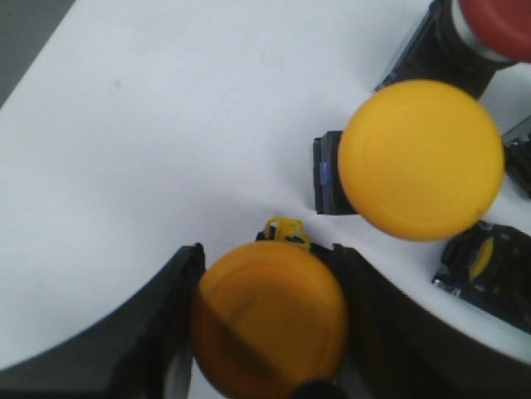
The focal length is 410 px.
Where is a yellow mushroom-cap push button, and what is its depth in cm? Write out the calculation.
Position in the image: (421, 151)
Edges: (352, 116), (491, 204)
Size in the image = √((491 − 352)² + (204 − 116)²) = 165 px
Real size ≈ 3.8 cm
Distance = focal length × real size / size in the image = 410 × 3.8 / 165 = 9.4 cm
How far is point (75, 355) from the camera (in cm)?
6.6
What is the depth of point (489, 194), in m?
0.095
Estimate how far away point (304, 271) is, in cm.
9.7
